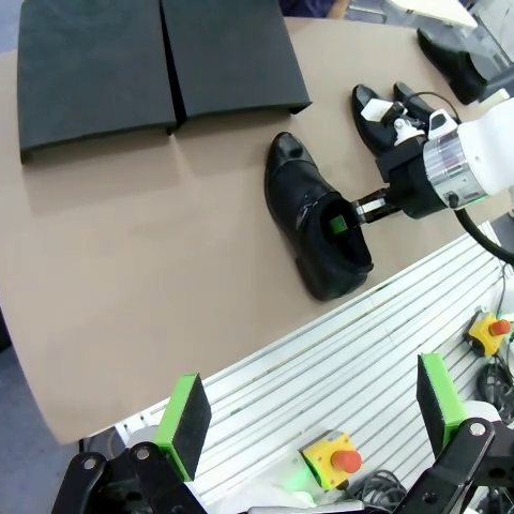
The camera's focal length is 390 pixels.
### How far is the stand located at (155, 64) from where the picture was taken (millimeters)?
The z-distance from the camera to the stand located at (155, 64) is 461 millimeters.

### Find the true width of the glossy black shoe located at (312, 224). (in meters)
The glossy black shoe located at (312, 224) measures 0.104 meters across.

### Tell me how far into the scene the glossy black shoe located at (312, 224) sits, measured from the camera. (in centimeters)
From where the picture was taken, the glossy black shoe located at (312, 224) is about 50.7 centimeters away.

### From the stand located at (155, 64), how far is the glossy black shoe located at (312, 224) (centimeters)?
The straight-line distance between the stand located at (155, 64) and the glossy black shoe located at (312, 224) is 31.4 centimeters.

